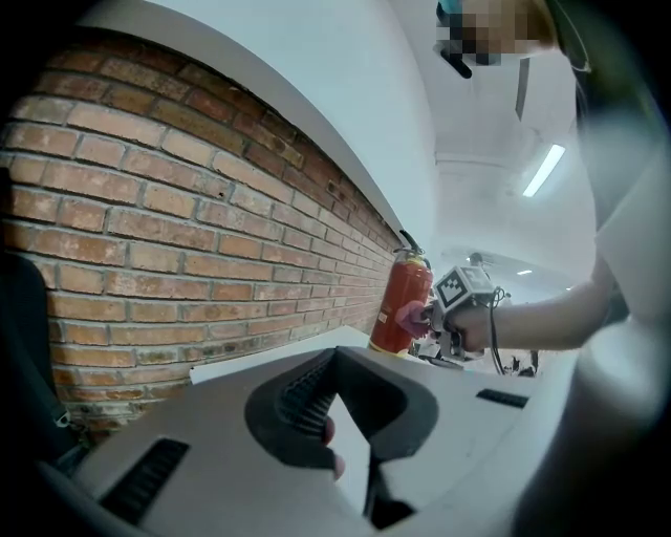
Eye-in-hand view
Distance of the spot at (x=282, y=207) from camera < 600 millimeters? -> yes
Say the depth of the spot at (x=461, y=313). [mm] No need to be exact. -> 221 millimeters
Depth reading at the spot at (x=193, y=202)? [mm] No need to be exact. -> 251 millimeters
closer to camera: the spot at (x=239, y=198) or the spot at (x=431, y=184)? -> the spot at (x=239, y=198)
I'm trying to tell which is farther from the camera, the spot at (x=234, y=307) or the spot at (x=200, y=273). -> the spot at (x=234, y=307)
